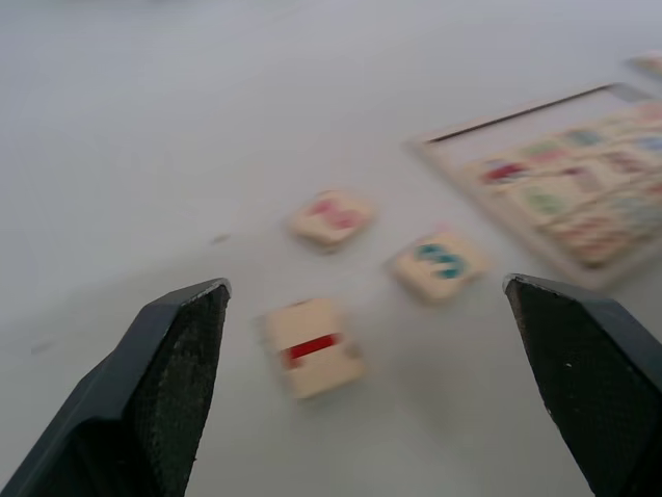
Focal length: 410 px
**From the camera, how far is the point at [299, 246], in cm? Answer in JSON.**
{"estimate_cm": 18.5}

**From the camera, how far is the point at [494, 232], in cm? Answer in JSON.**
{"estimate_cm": 20.0}

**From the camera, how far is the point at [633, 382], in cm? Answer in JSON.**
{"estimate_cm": 6.1}

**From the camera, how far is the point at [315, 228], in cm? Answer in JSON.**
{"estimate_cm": 19.2}

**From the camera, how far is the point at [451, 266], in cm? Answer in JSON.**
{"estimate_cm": 18.3}

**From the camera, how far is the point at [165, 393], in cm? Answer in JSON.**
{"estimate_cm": 6.5}

